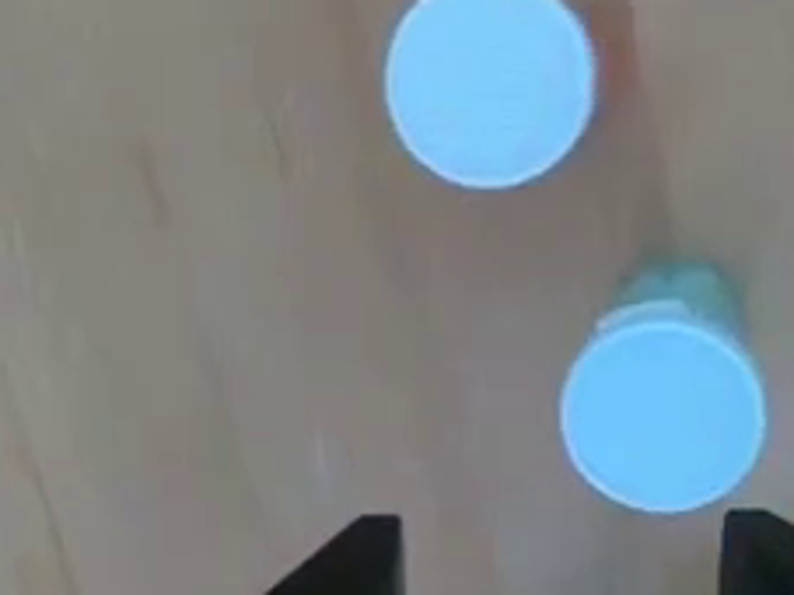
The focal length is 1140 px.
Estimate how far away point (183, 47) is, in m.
0.210
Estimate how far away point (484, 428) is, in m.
0.217
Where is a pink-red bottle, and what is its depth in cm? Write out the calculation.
Location: (491, 85)
Opposite edges: (412, 3), (566, 156)
Size in the image = √((566 − 412)² + (156 − 3)²) = 217 px
True size ≈ 2.6 cm
Distance = focal length × true size / size in the image = 1140 × 2.6 / 217 = 13.7 cm
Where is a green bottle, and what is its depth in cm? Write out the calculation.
Location: (659, 404)
Opposite edges: (561, 388), (764, 388)
Size in the image = 764 − 561 = 203 px
True size ≈ 2.5 cm
Distance = focal length × true size / size in the image = 1140 × 2.5 / 203 = 14.0 cm
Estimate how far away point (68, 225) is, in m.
0.225
